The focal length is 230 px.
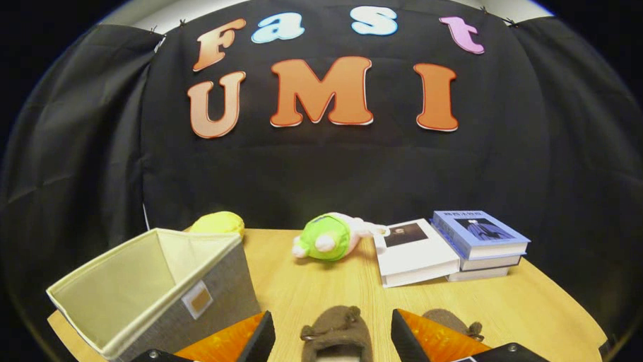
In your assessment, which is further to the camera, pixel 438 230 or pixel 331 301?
pixel 438 230

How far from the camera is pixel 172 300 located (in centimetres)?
14.2

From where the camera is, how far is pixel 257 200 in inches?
32.41

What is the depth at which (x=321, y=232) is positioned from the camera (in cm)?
45.4

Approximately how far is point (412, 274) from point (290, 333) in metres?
0.244

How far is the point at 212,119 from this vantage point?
0.822 meters

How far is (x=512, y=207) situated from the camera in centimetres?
67.0

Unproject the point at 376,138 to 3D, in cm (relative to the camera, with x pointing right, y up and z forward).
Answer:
(17.9, 16.3, 74.1)

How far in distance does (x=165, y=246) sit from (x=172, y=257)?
0.025 meters

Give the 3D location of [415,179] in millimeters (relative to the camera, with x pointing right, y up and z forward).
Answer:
(312, 15, 736)

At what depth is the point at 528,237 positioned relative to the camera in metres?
0.653

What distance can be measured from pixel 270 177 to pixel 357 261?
1.539 ft

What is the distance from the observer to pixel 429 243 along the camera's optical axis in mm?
427

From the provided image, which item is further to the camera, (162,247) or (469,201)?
(469,201)

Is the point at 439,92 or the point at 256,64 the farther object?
the point at 256,64

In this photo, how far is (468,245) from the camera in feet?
1.126

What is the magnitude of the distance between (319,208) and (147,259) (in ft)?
1.917
